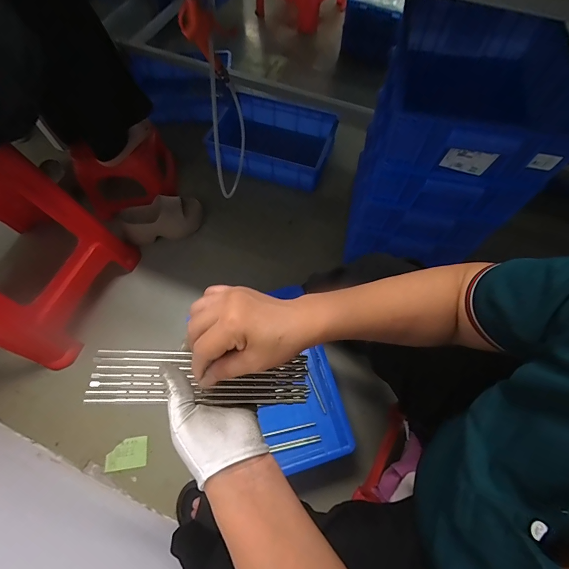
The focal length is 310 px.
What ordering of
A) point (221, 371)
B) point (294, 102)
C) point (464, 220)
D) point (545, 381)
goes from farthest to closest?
point (294, 102) > point (464, 220) > point (221, 371) > point (545, 381)

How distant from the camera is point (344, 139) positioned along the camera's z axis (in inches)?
55.23

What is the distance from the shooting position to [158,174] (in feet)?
3.22

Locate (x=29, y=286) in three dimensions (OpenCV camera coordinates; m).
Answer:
(-0.814, 0.008, 0.999)

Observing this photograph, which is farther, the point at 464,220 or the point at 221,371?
the point at 464,220

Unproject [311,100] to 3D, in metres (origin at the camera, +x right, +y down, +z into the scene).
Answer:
(0.098, -0.662, 1.131)

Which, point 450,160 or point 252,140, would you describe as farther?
point 252,140

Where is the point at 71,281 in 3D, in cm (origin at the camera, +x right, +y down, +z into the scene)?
(-51.2, -0.8, 75.5)

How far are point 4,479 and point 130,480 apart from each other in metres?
0.24

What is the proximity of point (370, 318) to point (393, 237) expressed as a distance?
0.50 meters

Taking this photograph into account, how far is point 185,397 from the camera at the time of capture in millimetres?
292

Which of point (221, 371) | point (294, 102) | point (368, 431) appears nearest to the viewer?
point (221, 371)

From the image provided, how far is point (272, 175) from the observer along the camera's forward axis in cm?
109.3

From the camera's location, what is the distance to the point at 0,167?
1.805 feet

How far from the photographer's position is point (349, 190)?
3.480 ft

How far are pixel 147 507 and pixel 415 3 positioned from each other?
1.22 metres

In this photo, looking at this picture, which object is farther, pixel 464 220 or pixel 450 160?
pixel 464 220

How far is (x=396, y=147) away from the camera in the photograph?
1.843ft

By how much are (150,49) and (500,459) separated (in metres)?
1.65

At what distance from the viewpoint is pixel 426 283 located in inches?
13.73

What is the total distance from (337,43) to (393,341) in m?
1.81

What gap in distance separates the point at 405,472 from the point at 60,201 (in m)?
0.86

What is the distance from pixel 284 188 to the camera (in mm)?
1114
